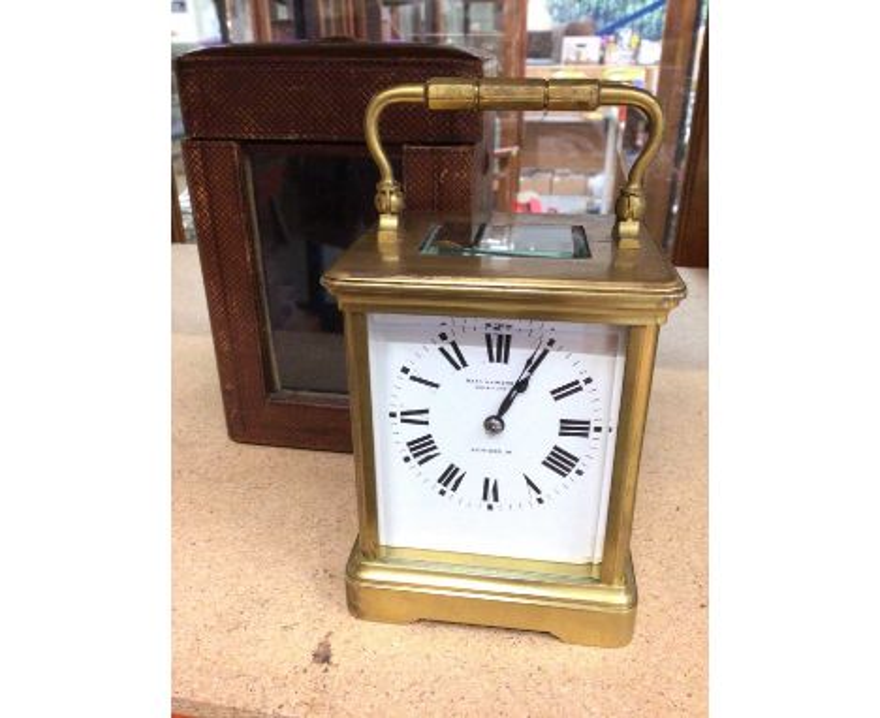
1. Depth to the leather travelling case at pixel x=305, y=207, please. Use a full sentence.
The leather travelling case at pixel x=305, y=207 lies at roughly 0.385 m from the camera.
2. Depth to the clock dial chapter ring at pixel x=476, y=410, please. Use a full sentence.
The clock dial chapter ring at pixel x=476, y=410 lies at roughly 0.306 m from the camera.
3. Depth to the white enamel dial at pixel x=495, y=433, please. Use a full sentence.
The white enamel dial at pixel x=495, y=433 lies at roughly 0.307 m from the camera.
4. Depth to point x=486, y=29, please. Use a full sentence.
Point x=486, y=29 lies at roughly 0.516 m from the camera.
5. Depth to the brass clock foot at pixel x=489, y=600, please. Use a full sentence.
The brass clock foot at pixel x=489, y=600 lies at roughly 0.319 m from the camera.
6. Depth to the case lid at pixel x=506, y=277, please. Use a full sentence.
The case lid at pixel x=506, y=277 lies at roughly 0.278 m from the camera.
